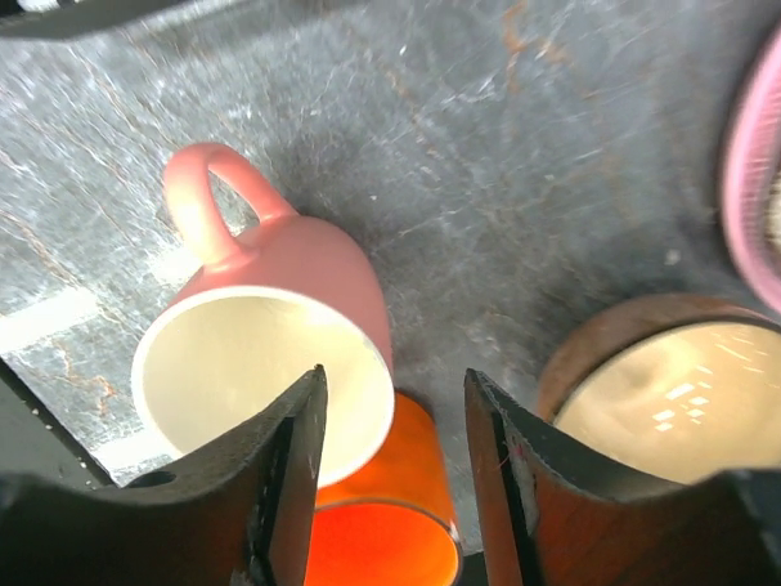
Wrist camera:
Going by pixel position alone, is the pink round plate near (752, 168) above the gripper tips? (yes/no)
Yes.
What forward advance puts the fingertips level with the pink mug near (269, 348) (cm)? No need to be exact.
6 centimeters.
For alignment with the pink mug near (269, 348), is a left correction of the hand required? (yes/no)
Yes.
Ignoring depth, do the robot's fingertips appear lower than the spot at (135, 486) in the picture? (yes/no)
No.
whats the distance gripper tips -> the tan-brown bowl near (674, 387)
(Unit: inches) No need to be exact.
8 inches.
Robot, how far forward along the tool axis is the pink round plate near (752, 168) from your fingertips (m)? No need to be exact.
0.10 meters.
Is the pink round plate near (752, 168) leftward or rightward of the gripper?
Right.
